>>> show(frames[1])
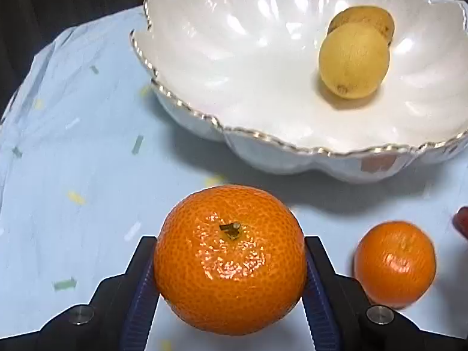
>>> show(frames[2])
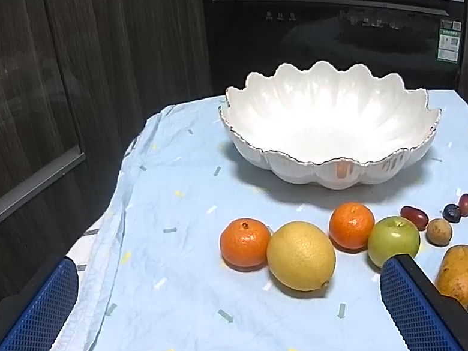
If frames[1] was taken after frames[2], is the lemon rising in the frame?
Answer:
yes
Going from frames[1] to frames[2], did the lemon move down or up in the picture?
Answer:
down
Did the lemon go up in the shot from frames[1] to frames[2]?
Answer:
no
